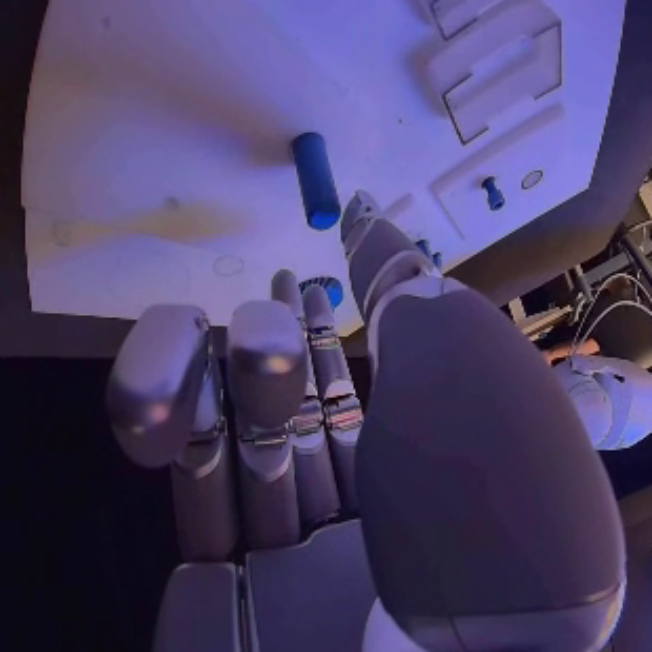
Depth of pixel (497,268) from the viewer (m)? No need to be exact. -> It's roughly 0.39 m from the lens.
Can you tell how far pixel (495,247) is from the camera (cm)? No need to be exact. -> That's 32 cm.
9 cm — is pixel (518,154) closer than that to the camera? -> no
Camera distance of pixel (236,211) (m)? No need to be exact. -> 0.18 m or so.
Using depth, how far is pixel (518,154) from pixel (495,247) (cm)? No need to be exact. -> About 17 cm.
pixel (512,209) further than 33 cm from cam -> no
